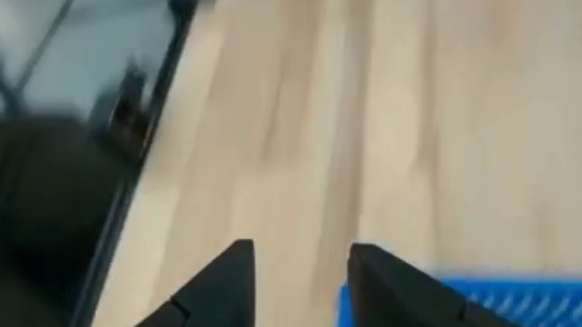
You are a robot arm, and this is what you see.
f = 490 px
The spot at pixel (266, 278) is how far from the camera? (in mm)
307 mm.
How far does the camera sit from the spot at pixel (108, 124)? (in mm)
369 mm.
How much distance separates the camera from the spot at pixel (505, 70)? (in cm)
33.6 cm.
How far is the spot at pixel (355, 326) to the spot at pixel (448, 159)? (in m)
0.233 m.
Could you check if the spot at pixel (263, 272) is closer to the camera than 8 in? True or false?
False.
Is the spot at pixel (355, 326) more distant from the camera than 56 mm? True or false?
True.
